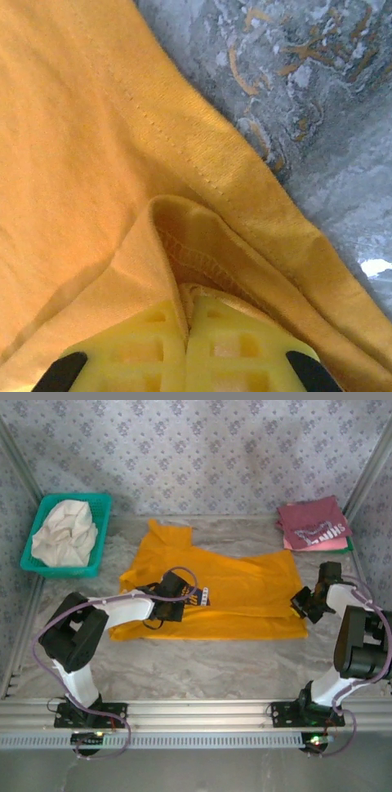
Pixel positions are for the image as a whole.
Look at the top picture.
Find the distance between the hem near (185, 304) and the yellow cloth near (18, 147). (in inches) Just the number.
3

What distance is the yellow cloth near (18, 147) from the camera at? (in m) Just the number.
0.12

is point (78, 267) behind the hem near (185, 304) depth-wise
Yep.

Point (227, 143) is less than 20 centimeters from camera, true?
Yep.

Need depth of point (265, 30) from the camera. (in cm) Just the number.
8

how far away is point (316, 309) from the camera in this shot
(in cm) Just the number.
9

